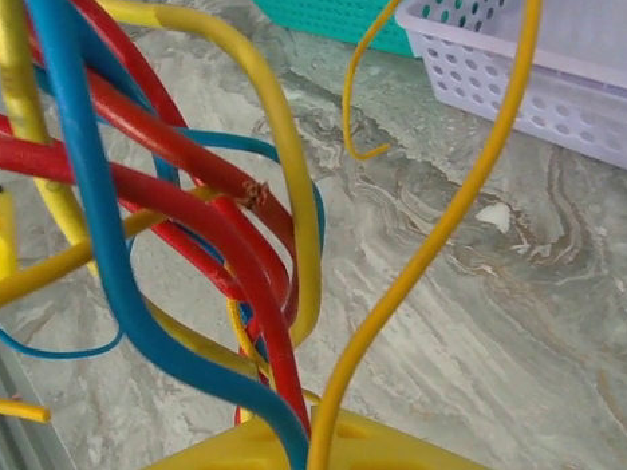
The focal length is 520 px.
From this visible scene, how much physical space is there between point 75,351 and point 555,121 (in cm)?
36.3

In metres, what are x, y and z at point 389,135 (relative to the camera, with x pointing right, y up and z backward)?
(0.056, 0.073, -0.388)

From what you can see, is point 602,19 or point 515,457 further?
point 602,19

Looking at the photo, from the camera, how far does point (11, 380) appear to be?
399 mm

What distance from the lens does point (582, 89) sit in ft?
0.861

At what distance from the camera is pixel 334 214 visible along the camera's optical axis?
14.43 inches

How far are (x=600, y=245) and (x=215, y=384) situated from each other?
0.929 ft

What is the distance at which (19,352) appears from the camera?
1.341ft

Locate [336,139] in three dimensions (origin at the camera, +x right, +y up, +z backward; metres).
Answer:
(0.018, 0.074, -0.406)

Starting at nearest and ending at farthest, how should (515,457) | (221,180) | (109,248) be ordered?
1. (109,248)
2. (221,180)
3. (515,457)

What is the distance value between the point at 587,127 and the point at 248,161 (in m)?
0.248

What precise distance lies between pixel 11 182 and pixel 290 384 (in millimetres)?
574

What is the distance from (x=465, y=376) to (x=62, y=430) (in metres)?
0.269

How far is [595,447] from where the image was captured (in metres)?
0.238

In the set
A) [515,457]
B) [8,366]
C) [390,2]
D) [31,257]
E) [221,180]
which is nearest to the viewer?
[221,180]

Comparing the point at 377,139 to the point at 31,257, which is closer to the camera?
the point at 377,139

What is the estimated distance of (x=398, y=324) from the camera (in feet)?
1.001

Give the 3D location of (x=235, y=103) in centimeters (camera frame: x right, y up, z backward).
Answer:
(-7.2, 12.1, -47.9)

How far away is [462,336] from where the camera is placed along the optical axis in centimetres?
28.8

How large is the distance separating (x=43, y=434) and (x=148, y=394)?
0.088 metres

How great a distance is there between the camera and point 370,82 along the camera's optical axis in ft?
1.402

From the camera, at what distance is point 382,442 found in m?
0.076

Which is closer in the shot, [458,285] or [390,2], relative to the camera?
[458,285]
